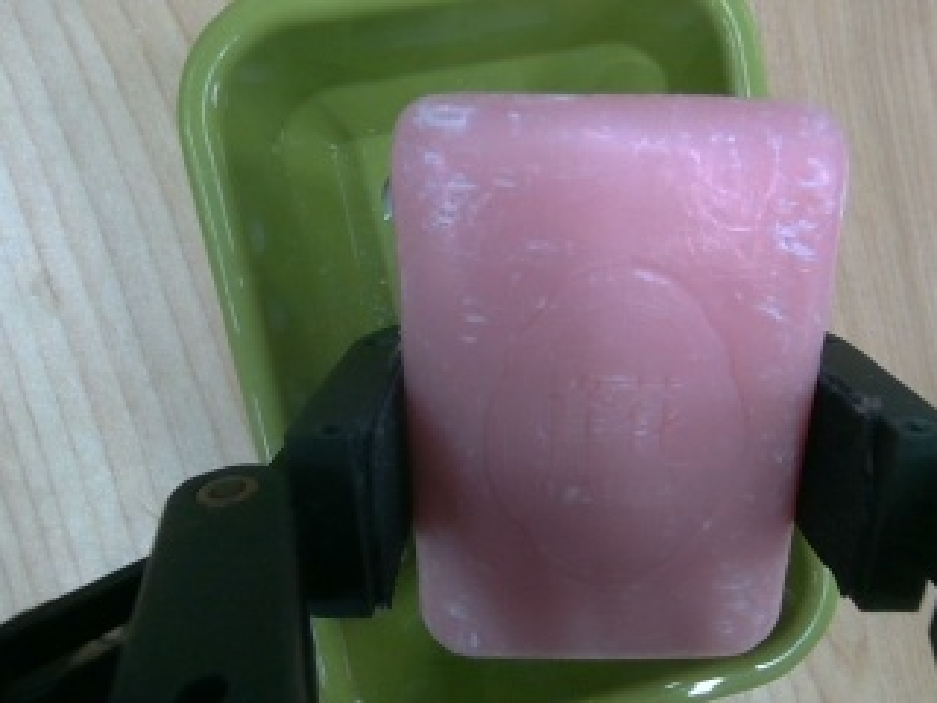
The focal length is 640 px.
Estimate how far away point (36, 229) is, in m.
0.125
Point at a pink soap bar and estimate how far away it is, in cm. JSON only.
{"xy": [616, 221], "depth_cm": 6.1}
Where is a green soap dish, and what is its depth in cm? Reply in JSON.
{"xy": [305, 68], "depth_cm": 10.3}
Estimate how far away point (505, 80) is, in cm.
11.8
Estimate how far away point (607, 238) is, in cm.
6.1
